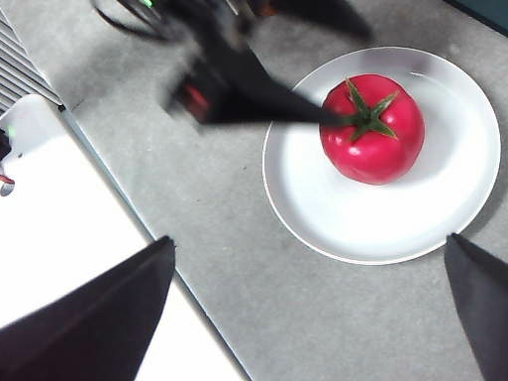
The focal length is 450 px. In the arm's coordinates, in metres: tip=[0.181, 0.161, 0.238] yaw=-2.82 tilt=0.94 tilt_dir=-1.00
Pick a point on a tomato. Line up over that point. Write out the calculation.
Tomato: at (375, 147)
Spot straight below the gripper: (412, 342)
Gap right in the picture ≈ -0.003 m
Gap up in the picture ≈ 0.111 m
Picture right, in the arm's axes = (cos(yaw), sin(yaw)) = (cos(-2.82), sin(-2.82)) = (-0.949, -0.316)
Picture up, in the arm's axes = (-sin(yaw), cos(yaw)) = (0.316, -0.949)
Move = gap right · picture right + gap up · picture up = -0.003 · (-0.949, -0.316) + 0.111 · (0.316, -0.949) = (0.038, -0.104) m
Goal = tip + move = (0.181, 0.161) + (0.038, -0.104) = (0.219, 0.057) m
Distance to move = √(0.038² + (-0.104)²) = 0.111 m
Lined up before moving (within 0.02 m)? 0.111 ≥ 0.02, so no
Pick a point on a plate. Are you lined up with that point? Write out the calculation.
Plate: at (357, 222)
Spot straight below the gripper: (412, 342)
Gap right in the picture ≈ -0.030 m
Gap up in the picture ≈ 0.083 m
Picture right, in the arm's axes = (cos(yaw), sin(yaw)) = (cos(-2.82), sin(-2.82)) = (-0.949, -0.316)
Picture up, in the arm's axes = (-sin(yaw), cos(yaw)) = (0.316, -0.949)
Move = gap right · picture right + gap up · picture up = -0.030 · (-0.949, -0.316) + 0.083 · (0.316, -0.949) = (0.055, -0.069) m
Goal = tip + move = (0.181, 0.161) + (0.055, -0.069) = (0.236, 0.092) m
Distance to move = √(0.055² + (-0.069)²) = 0.088 m
Lined up (within 0.02 m)? 0.088 ≥ 0.02, so no
